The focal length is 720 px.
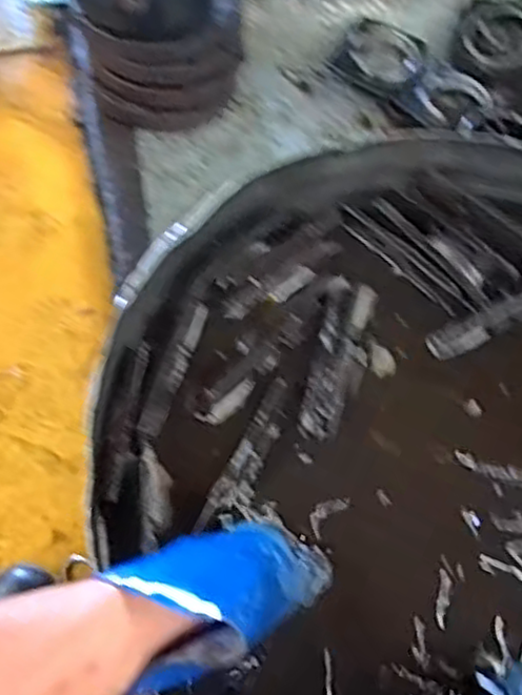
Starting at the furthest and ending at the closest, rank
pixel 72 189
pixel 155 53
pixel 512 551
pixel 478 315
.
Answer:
1. pixel 72 189
2. pixel 155 53
3. pixel 478 315
4. pixel 512 551

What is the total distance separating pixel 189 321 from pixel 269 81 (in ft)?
2.518

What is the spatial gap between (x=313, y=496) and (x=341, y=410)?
74 millimetres

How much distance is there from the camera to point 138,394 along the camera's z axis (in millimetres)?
560

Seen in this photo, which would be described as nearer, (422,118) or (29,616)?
(29,616)

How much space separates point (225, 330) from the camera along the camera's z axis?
0.610m

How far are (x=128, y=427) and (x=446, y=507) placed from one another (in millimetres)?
248

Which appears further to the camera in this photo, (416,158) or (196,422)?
(416,158)

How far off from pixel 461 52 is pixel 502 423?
2.921 feet

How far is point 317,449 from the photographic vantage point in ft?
1.884

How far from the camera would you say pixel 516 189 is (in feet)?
2.208

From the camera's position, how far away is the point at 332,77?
1.249 m

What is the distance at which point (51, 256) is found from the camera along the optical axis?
1094 mm

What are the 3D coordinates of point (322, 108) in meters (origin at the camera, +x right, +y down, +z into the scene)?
(0.105, -0.407, 1.225)

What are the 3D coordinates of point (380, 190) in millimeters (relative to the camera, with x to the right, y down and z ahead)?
(114, -149, 685)

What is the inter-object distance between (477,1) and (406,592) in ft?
3.758

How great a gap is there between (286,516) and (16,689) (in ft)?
0.820

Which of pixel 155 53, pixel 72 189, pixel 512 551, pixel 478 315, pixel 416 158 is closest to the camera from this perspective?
pixel 512 551

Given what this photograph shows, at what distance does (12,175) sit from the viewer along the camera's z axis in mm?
1161

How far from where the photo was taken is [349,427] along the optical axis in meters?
0.585

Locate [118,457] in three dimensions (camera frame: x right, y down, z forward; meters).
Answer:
(-0.105, 0.081, 0.535)

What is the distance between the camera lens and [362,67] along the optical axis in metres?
1.243

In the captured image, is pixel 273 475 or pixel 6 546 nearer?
pixel 273 475
